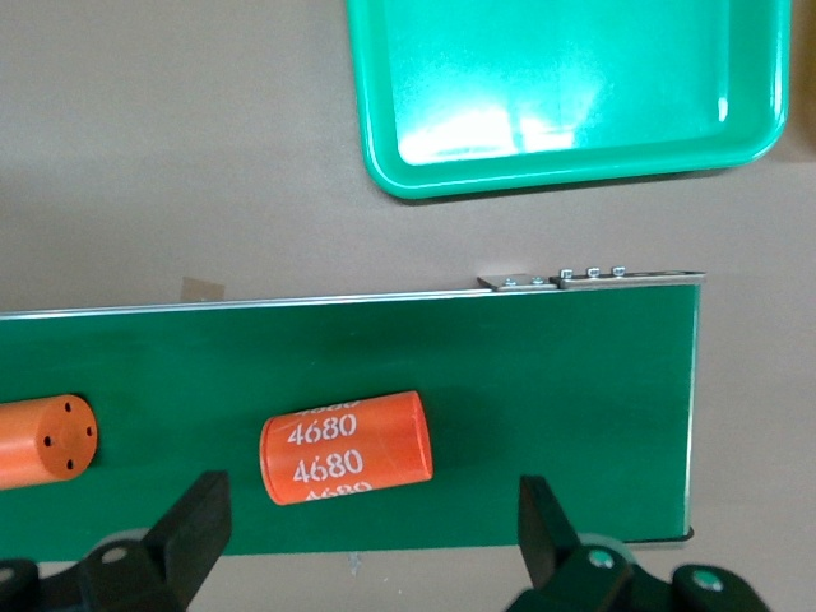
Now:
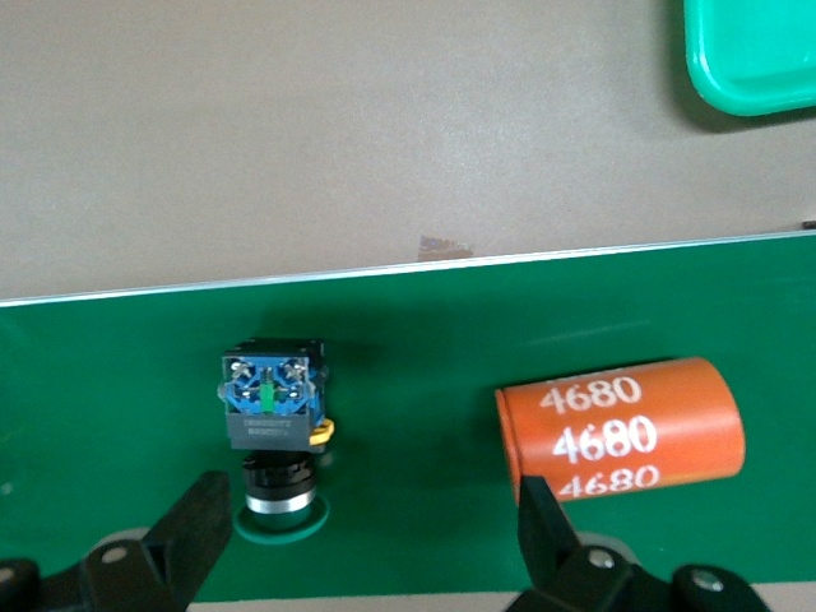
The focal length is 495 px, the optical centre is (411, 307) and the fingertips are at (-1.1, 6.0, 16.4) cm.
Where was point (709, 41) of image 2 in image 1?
[377, 141]
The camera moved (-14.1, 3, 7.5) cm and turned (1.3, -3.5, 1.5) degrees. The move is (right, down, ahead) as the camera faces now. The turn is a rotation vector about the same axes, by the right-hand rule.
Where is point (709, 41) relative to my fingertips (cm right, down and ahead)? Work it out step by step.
Same point in image 1: (377, 141)
Lens distortion: small
Without the rotation = (377, 141) rotated by (-1.3, 3.5, -1.5) degrees = (403, 154)
Disparity in x = 403 - 709 = -306 px
Pixels from centre = 403 - 411 = -8 px
Depth = (focal length * move right - pixels from centre * move ahead) / disparity = (495 * (-14.1) - (-8) * 7.5) / (-306) = (-6979.5 - (-60)) / (-306) = -6919.5 / (-306) = 22.6 cm
Right of the camera ~ 13.8 cm
Down from the camera ~ -12.3 cm
Offset = (right, down, depth) - fingertips = (13.8, -12.3, 22.6) - (-1.1, 6.0, 16.4) = (14.9, -18.3, 6.2) cm
Between the fingers? no
